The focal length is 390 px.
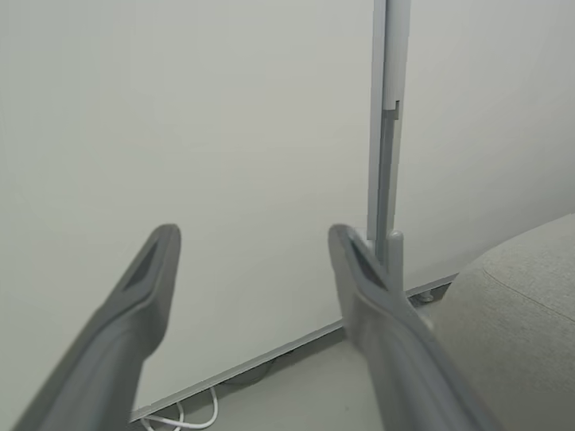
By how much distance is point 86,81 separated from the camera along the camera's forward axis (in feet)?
1.448

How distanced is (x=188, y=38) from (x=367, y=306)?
496mm

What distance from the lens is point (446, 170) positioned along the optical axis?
2.729ft

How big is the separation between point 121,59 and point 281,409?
0.633m

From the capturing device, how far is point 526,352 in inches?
16.80

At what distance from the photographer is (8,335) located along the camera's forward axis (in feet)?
1.592

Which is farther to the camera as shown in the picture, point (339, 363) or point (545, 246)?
point (339, 363)

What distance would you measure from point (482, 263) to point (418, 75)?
0.368m

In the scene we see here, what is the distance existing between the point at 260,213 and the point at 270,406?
369 mm

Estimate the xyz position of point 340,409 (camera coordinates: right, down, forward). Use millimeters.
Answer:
(96, 351, 710)

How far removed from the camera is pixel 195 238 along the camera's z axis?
581mm

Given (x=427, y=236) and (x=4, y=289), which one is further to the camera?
(x=427, y=236)

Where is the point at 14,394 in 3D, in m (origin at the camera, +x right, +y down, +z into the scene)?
(-0.379, 0.249, 0.512)

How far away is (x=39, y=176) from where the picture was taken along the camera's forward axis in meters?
0.448

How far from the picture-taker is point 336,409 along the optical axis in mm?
710

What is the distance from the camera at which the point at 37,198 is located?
17.90 inches

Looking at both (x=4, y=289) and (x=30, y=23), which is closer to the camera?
(x=30, y=23)

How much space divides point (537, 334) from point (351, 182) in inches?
14.65

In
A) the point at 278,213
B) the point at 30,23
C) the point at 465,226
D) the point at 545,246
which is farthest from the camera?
the point at 465,226

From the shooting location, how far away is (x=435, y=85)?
73.7cm

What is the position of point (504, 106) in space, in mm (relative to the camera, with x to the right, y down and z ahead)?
(475, -239, 865)

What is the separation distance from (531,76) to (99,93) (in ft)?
2.943

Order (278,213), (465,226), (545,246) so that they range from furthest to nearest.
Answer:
(465,226), (278,213), (545,246)
